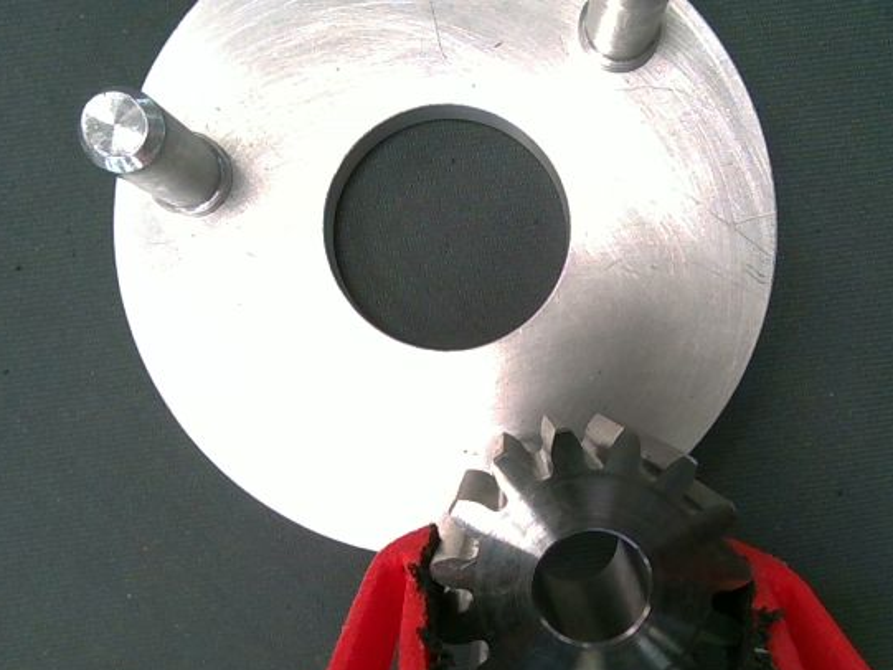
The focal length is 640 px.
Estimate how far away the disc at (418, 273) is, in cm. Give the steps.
Actual size ~ 13.3 cm
Opposite edges: (119, 273), (771, 273)
Size in the image = 771 - 119 = 652 px
Distance from the camera = focal length * actual size / size in the image = 640 * 13.3 / 652 = 13.1 cm
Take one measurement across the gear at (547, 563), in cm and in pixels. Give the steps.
Actual size ~ 3.5 cm
Opposite edges: (450, 515), (698, 639)
Size in the image = sqrt((698 - 450)**2 + (639 - 515)**2) = 277 px
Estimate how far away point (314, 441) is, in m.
0.13
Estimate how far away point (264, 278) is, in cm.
12.9
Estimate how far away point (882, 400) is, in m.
0.14
